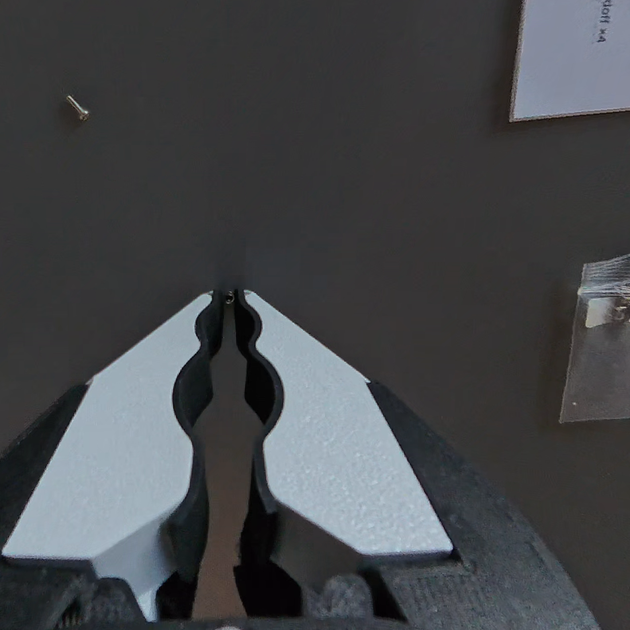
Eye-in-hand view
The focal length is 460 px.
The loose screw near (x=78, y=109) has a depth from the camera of 12.4 centimeters.
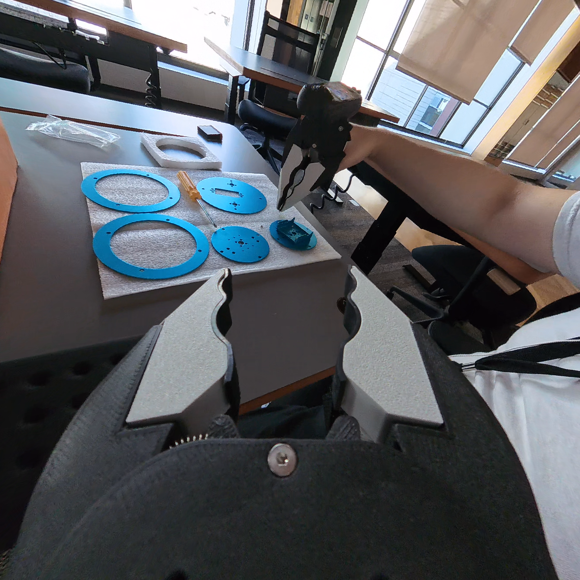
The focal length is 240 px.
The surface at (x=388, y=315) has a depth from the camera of 9.5 centimeters.
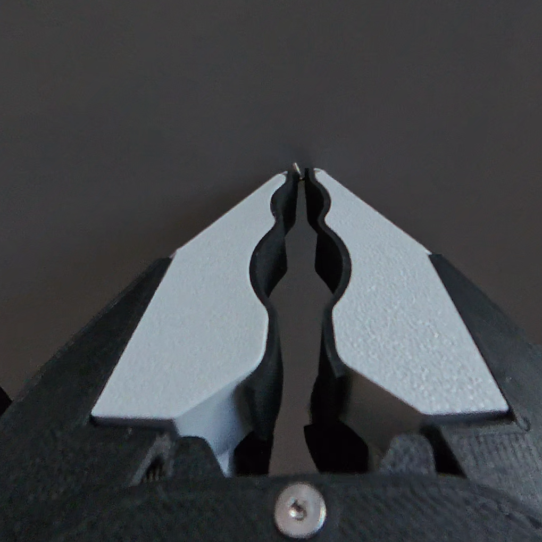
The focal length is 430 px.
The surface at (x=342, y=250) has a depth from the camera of 9.6 centimeters.
